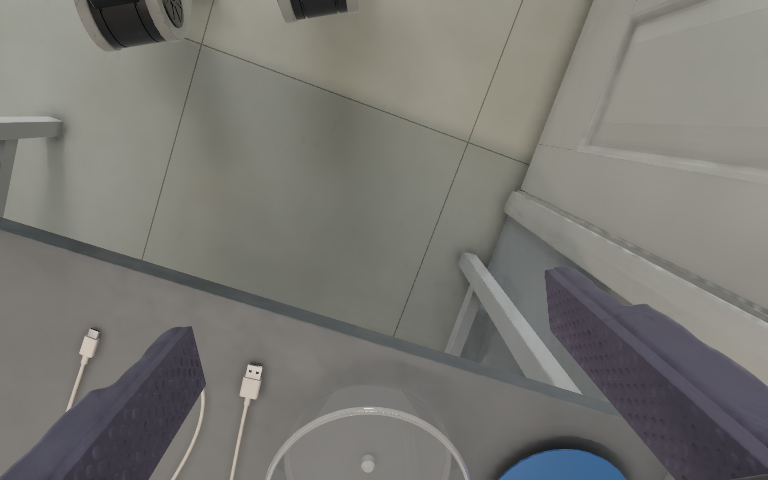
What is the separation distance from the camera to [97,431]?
0.445 feet

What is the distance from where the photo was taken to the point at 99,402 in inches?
5.88

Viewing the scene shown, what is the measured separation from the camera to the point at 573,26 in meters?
1.18

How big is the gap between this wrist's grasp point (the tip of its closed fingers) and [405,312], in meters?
1.11

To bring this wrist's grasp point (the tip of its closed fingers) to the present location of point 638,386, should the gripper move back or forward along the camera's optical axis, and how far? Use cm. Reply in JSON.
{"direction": "back", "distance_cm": 7.1}

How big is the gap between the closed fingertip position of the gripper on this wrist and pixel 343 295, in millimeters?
1099

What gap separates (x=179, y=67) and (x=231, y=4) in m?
0.17

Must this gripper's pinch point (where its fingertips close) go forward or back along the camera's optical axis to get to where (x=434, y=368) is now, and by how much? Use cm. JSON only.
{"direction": "forward", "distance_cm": 27.1}

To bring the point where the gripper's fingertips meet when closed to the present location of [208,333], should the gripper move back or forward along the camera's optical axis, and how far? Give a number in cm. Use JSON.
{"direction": "forward", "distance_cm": 25.9}

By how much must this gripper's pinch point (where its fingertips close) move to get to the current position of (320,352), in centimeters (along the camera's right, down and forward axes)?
(-4.9, 6.2, 26.5)

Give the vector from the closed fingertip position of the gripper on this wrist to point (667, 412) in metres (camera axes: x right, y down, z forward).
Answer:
(0.065, 0.005, -0.086)

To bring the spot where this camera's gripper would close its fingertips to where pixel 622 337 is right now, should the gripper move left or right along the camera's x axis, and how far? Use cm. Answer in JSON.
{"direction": "right", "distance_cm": 6.4}

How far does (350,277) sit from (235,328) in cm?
82.5

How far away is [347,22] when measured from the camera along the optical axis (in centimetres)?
116.8

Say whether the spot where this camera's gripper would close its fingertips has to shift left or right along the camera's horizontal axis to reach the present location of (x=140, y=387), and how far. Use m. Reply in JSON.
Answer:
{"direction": "left", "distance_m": 0.065}

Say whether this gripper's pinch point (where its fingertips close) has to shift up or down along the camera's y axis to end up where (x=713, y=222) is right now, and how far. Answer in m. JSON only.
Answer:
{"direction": "up", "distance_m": 0.050}

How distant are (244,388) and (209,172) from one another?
33.48 inches

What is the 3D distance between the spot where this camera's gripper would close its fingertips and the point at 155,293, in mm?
310

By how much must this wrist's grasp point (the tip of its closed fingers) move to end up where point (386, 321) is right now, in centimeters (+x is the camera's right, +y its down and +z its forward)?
(1.0, 15.9, 110.8)

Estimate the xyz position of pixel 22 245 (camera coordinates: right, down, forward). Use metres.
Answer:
(-0.287, 0.004, 0.445)
